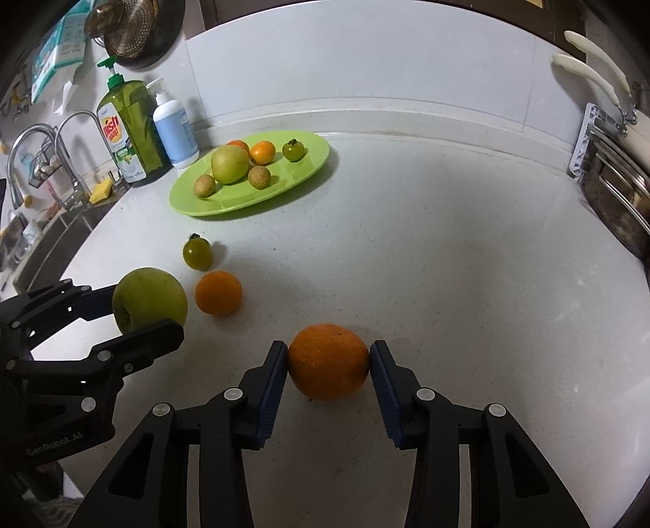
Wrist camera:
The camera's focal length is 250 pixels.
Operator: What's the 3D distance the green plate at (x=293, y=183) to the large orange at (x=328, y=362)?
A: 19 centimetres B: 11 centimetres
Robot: A
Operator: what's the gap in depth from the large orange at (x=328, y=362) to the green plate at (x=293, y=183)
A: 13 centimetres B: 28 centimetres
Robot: A
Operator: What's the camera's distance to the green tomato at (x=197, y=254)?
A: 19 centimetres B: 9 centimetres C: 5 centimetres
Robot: A
